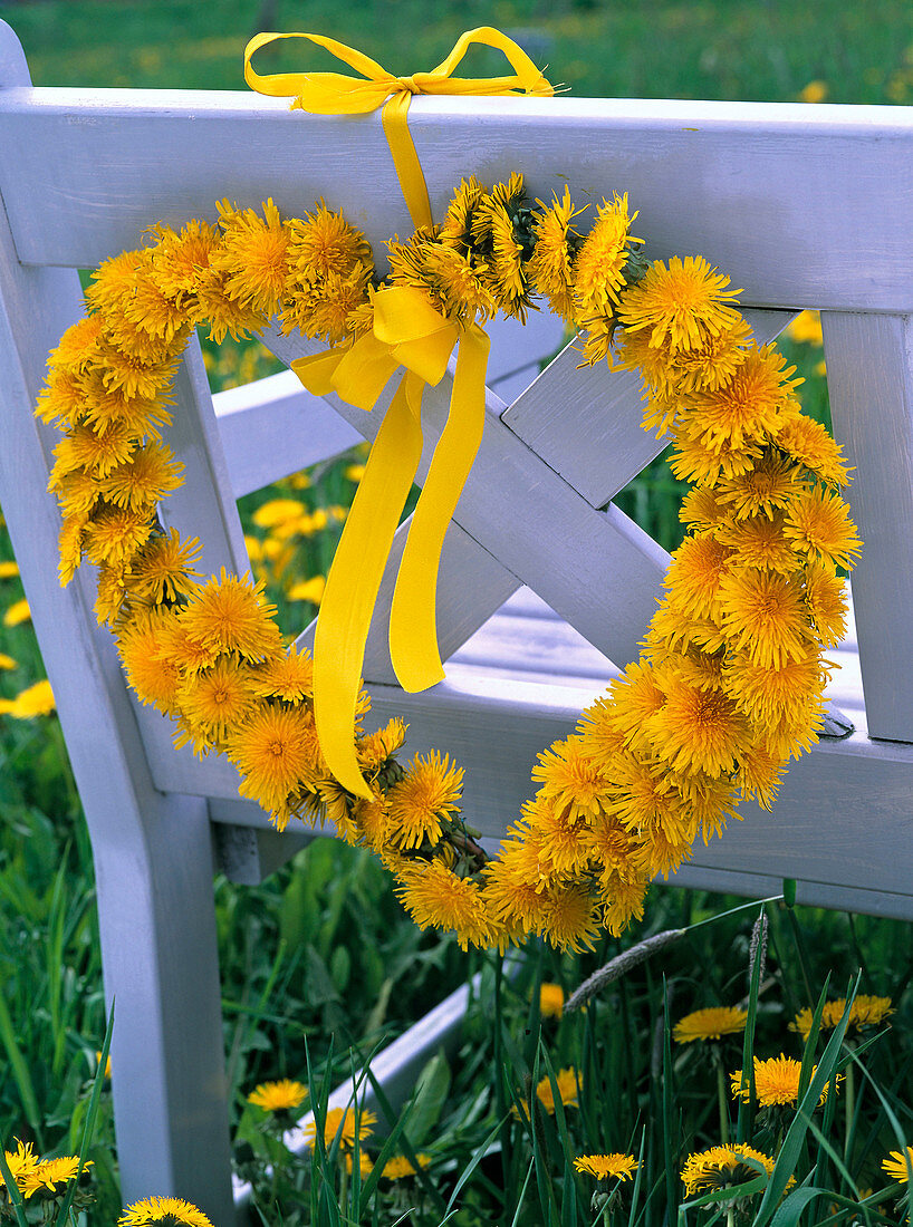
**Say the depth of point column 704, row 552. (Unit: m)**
0.604 m

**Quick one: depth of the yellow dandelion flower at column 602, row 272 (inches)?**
22.6 in

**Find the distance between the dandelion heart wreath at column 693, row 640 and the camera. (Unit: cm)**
60.8 cm

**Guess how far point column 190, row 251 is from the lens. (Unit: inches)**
25.2 in

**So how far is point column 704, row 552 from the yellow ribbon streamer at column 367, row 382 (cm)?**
12.8 cm

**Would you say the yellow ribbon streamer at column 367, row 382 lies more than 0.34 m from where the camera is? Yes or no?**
yes

